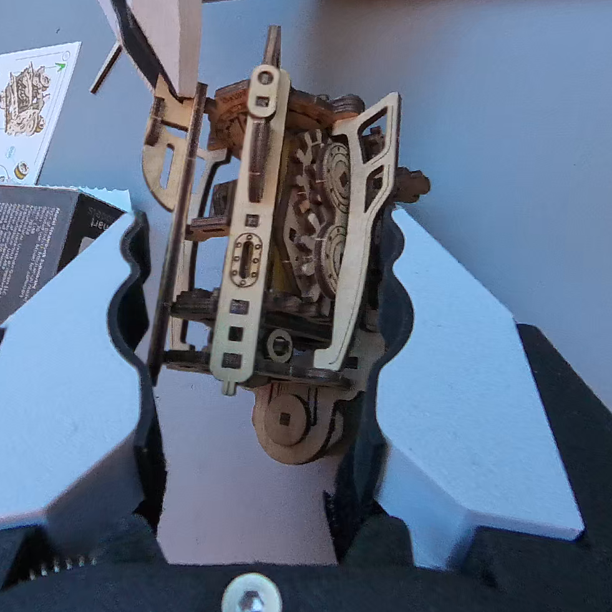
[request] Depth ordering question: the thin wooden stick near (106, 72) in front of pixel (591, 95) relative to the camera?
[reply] no
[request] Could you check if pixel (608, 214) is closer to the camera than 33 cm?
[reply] yes
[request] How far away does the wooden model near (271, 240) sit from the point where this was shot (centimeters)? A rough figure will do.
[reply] 12
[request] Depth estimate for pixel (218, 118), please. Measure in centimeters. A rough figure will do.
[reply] 14
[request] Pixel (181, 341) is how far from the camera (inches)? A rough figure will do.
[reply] 6
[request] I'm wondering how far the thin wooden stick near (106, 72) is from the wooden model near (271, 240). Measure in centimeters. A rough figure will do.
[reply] 21
